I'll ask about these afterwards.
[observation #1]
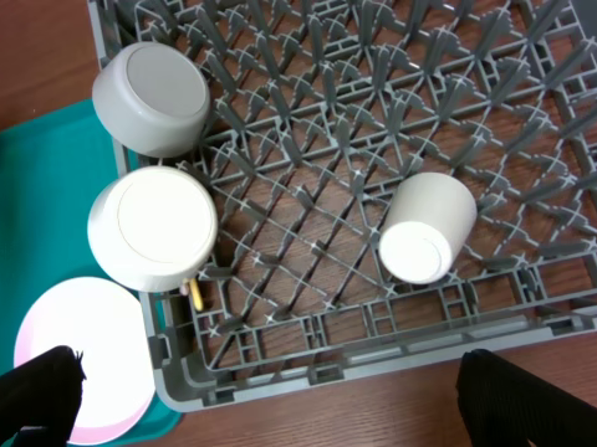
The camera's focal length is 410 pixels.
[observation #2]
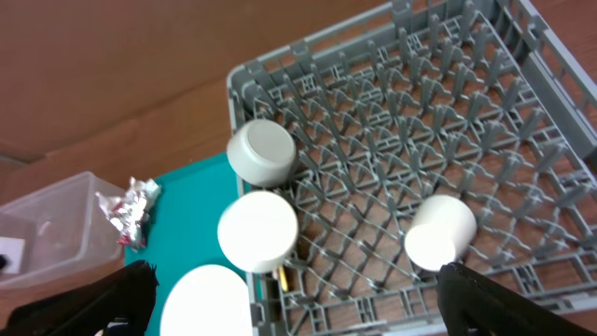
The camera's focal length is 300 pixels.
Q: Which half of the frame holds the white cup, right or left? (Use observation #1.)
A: left
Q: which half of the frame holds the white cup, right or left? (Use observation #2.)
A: right
